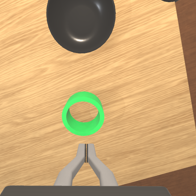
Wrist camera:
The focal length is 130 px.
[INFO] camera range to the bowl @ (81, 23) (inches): 10.8
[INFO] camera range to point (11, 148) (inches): 14.1
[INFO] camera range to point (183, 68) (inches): 12.7
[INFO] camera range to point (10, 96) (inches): 12.4
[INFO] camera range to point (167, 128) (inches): 14.5
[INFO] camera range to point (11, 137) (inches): 13.7
